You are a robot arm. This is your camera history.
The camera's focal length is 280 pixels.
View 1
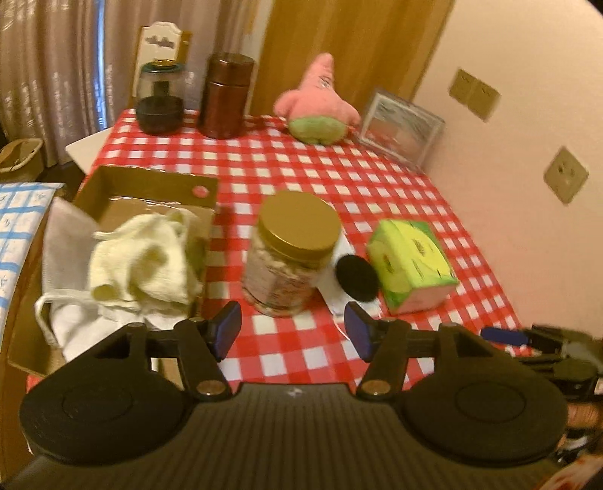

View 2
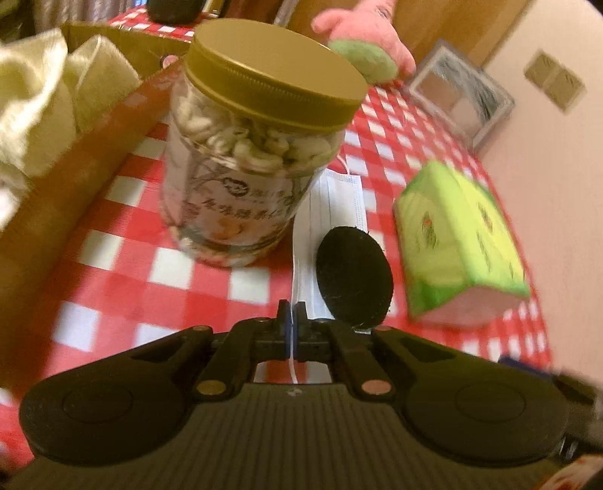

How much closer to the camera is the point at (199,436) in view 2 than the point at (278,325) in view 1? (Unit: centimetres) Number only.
31.0
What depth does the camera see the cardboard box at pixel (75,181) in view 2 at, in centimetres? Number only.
13.5
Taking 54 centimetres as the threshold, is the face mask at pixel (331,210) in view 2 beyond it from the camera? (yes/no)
No
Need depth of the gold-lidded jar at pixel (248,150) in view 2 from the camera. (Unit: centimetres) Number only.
11.6
